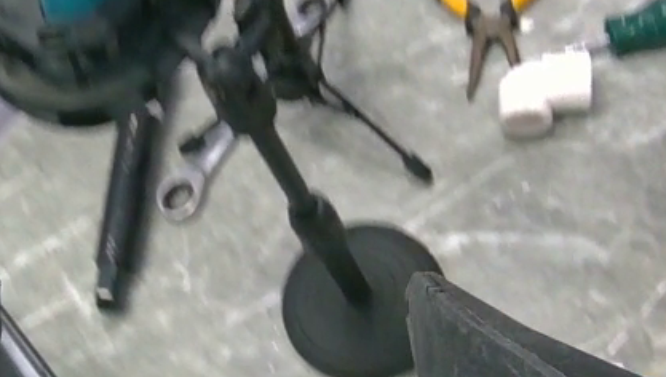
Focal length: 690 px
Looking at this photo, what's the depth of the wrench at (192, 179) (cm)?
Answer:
about 54.0cm
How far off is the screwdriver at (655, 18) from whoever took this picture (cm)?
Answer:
about 49.7cm
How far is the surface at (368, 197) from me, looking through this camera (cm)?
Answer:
about 51.0cm
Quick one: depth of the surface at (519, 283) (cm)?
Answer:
about 46.0cm
